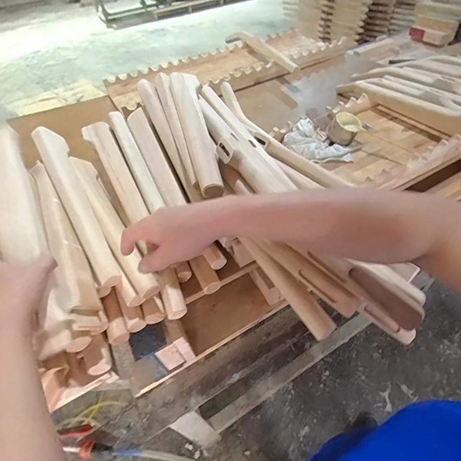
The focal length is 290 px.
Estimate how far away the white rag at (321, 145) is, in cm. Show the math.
Endpoints: (291, 129), (352, 161)
Physical size: about 20.1 cm
Size in the image = sqrt((352 - 291)^2 + (161 - 129)^2) = 69 px
Distance from the camera = focal length * physical size / size in the image = 290 * 20.1 / 69 = 84.5 cm
